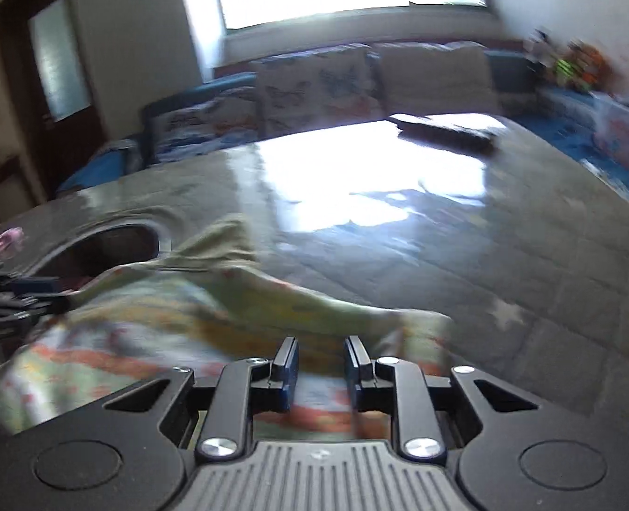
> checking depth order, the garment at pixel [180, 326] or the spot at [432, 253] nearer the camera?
The garment at pixel [180, 326], I think.
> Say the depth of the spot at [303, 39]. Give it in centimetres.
That's 213.6 cm.
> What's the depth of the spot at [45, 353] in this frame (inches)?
Somewhere near 7.5 in.
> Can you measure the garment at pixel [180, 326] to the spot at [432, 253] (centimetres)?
About 17.8 cm apart.
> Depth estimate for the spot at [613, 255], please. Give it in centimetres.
Somewhere near 19.8 cm.
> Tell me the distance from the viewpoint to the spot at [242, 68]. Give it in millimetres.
Its depth is about 1909 mm.
